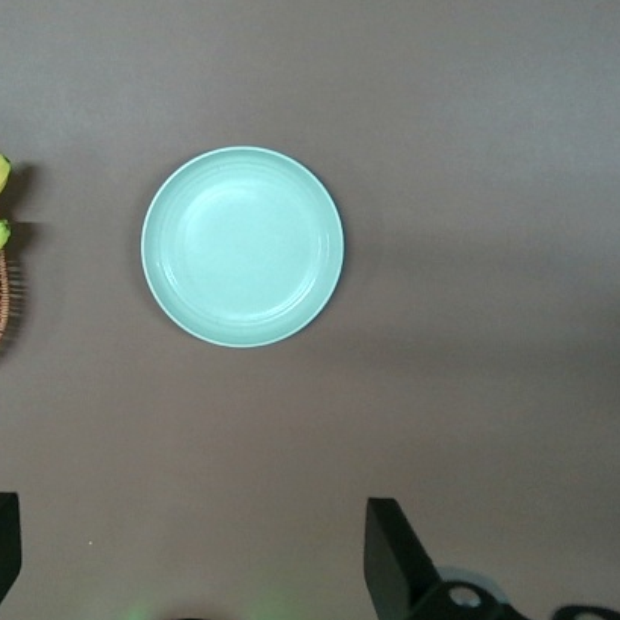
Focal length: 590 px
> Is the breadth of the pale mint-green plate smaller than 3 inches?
nope
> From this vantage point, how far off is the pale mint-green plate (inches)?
~23.5 inches
